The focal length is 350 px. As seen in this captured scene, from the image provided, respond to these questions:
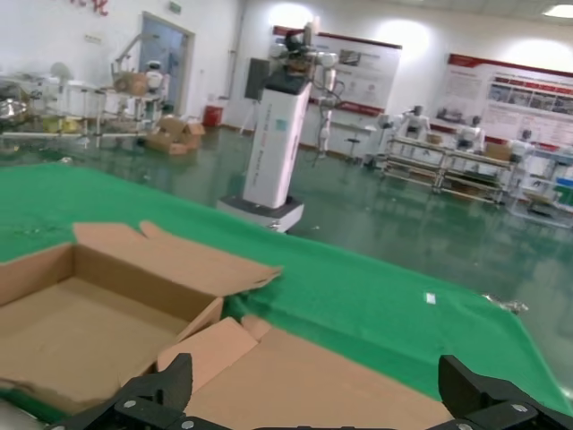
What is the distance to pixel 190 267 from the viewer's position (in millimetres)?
556

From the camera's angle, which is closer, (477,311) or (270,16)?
(477,311)

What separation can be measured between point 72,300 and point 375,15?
6.516 metres

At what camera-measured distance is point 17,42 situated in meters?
3.803

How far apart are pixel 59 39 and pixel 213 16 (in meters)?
2.630

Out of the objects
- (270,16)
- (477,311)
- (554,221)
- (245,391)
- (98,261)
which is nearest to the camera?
(245,391)

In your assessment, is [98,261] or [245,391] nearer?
[245,391]

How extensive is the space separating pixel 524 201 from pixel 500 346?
229.24 inches

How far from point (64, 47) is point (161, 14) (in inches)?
61.52

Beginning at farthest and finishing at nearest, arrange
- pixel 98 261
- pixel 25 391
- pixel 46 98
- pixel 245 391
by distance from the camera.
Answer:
pixel 46 98 → pixel 98 261 → pixel 245 391 → pixel 25 391

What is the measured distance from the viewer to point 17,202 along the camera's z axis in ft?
2.310

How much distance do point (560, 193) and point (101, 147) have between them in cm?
644.9

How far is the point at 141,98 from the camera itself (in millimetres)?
4780

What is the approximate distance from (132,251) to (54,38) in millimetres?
4923

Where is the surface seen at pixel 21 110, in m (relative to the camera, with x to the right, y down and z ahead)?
(-3.020, -1.207, 3.929)

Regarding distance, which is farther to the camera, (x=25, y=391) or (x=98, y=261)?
(x=98, y=261)

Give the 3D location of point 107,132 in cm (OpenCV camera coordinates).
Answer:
(-250.4, -117.9, 483.2)

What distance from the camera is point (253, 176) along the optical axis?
259.3cm

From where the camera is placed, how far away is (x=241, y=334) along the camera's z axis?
0.434 metres

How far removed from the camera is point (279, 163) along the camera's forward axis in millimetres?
2539

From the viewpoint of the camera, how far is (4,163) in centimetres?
328.7

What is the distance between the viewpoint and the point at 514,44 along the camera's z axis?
5.352 meters

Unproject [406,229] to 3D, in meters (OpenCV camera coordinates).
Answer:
(1.222, 0.132, 3.643)
